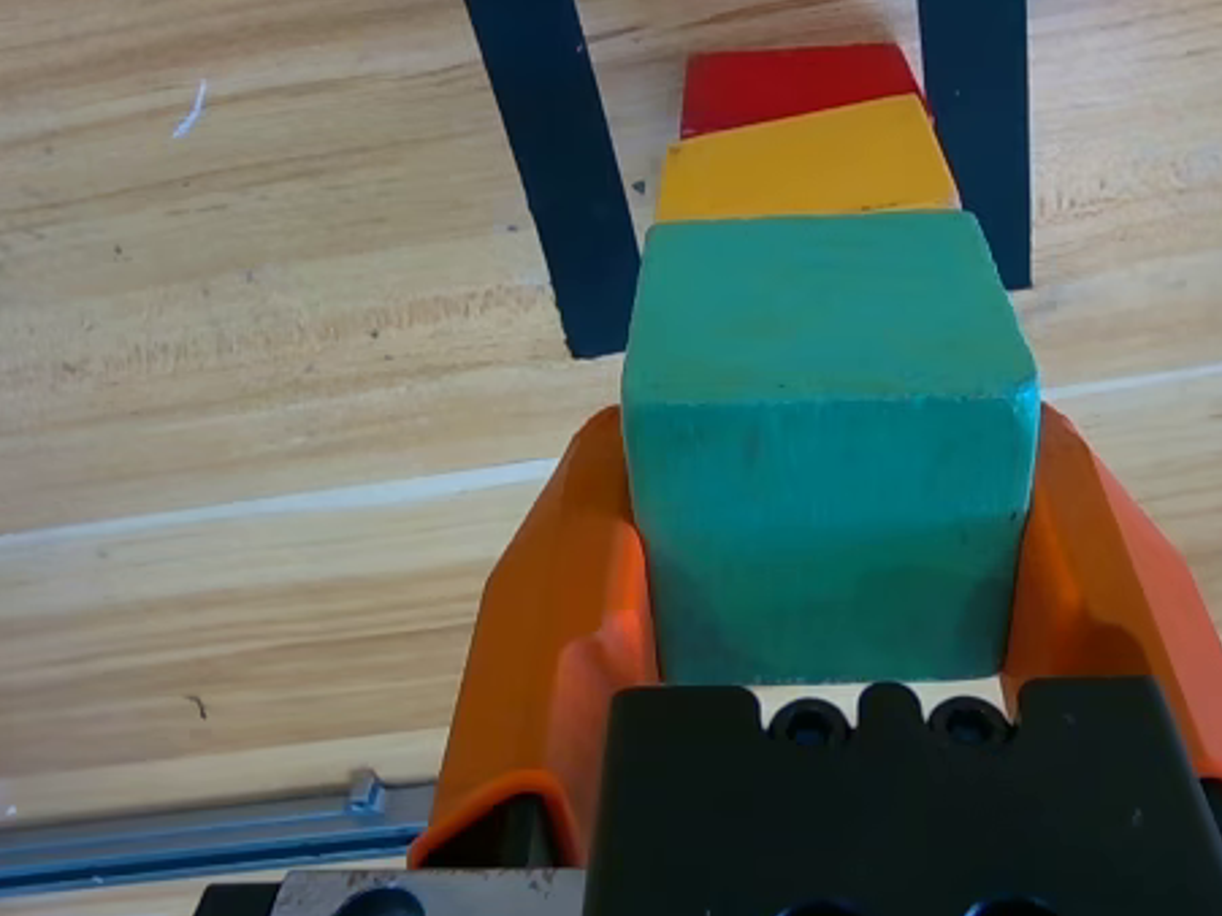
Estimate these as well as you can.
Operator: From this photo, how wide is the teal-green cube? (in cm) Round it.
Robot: 4 cm
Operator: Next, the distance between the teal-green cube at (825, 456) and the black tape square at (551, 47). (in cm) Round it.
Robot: 13 cm
